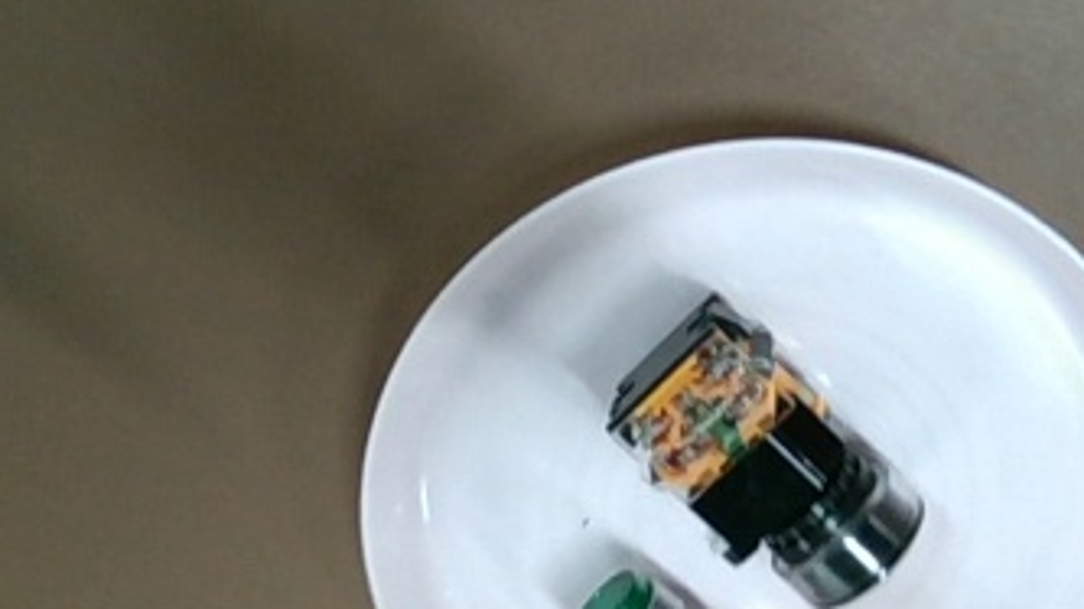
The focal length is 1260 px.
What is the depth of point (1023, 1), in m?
0.250
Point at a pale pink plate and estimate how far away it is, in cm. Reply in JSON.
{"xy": [1007, 398], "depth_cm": 27.8}
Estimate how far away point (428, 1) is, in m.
0.259
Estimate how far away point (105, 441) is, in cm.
30.6
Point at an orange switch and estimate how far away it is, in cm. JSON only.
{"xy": [753, 457], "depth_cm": 25.8}
